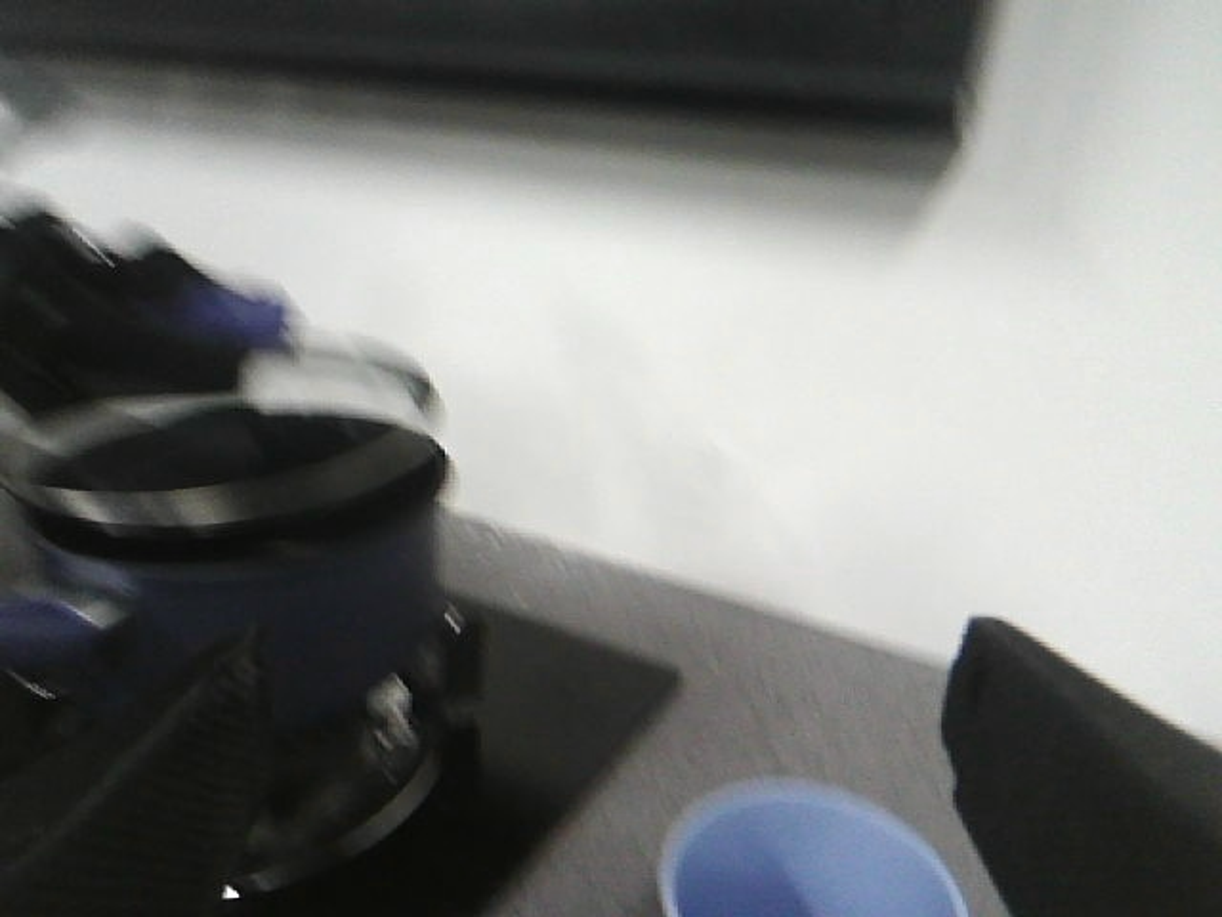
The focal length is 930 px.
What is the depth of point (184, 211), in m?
0.733
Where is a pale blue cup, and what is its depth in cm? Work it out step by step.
Position in the image: (812, 860)
Edge pixels: (663, 848), (932, 848)
Size in pixels = 932 - 663 = 269 px
True size ≈ 8.2 cm
Distance from the camera = focal length · true size / size in pixels = 930 · 8.2 / 269 = 28.3 cm
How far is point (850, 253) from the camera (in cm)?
51.8
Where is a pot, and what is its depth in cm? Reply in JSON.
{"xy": [251, 554], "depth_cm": 33.2}
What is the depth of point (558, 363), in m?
0.624
